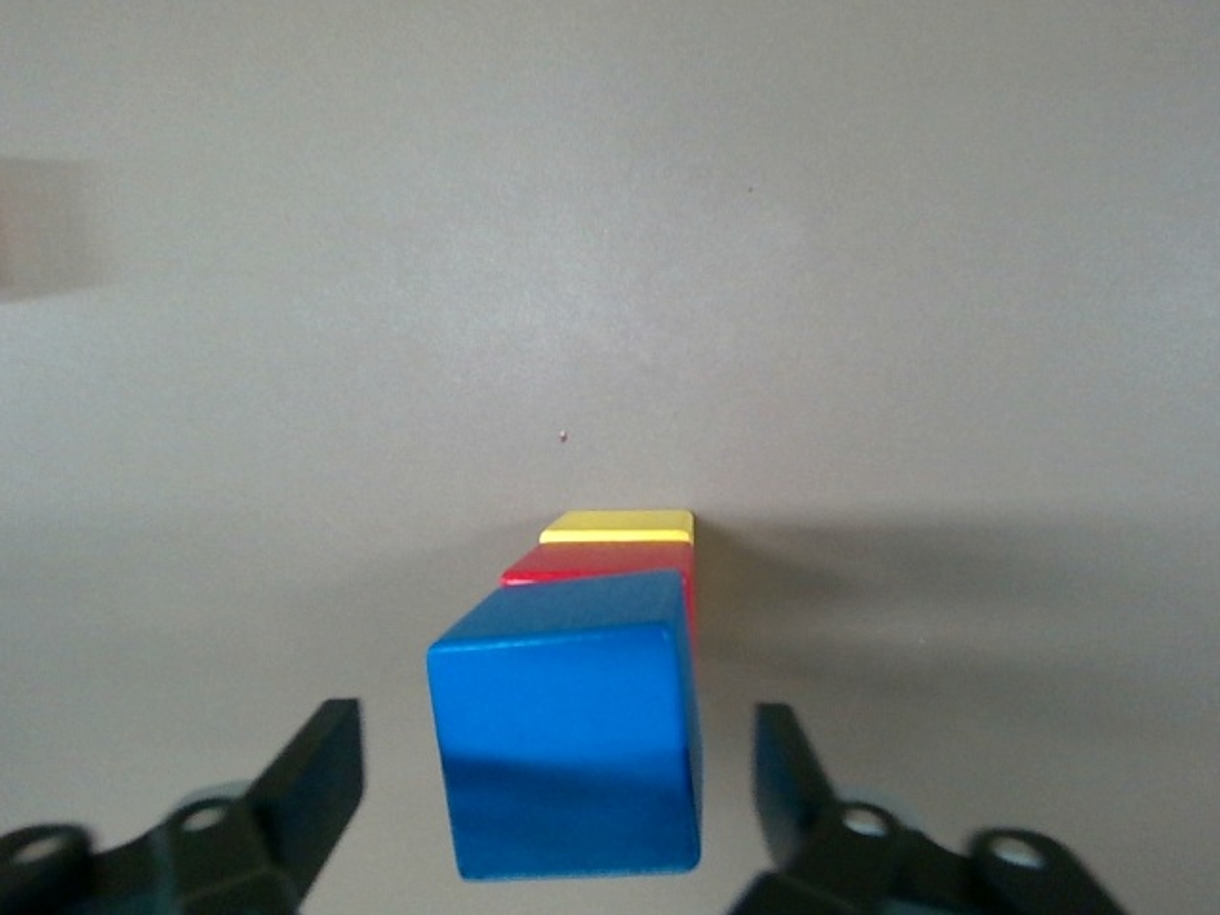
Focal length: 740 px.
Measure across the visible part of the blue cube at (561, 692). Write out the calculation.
True span ~ 6.0 cm
Edges: (551, 584), (580, 876)
Span in the image = sqrt((580 - 551)**2 + (876 - 584)**2) = 293 px
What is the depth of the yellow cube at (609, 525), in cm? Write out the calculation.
True span ~ 4.9 cm
Edges: (550, 525), (693, 527)
Span in the image = sqrt((693 - 550)**2 + (527 - 525)**2) = 143 px
Depth = focal length * true span / span in the image = 740 * 4.9 / 143 = 25.4 cm
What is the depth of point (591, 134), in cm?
27.0
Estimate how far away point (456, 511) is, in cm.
28.6
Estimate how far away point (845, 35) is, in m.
0.258
